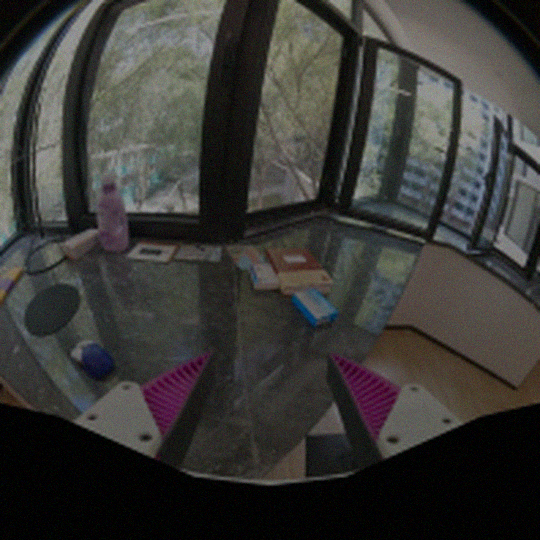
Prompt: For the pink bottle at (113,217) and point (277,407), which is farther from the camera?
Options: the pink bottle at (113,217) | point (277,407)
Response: the pink bottle at (113,217)

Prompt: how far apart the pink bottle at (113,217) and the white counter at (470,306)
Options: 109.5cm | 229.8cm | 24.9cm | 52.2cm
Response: 229.8cm

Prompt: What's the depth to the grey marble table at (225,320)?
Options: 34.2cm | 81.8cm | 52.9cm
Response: 52.9cm

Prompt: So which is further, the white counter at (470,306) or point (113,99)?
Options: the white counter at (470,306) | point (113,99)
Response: the white counter at (470,306)

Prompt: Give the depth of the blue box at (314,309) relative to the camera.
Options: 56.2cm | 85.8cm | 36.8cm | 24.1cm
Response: 56.2cm

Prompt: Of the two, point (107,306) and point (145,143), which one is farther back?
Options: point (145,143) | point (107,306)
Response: point (145,143)

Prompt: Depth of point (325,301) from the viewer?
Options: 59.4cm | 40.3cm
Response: 59.4cm

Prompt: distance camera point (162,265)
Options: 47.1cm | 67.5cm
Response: 67.5cm

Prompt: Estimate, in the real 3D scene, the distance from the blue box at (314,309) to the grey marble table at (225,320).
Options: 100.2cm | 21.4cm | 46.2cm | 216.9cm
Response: 21.4cm

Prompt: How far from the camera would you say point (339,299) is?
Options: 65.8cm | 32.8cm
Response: 65.8cm

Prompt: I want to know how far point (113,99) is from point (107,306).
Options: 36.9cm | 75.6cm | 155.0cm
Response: 75.6cm

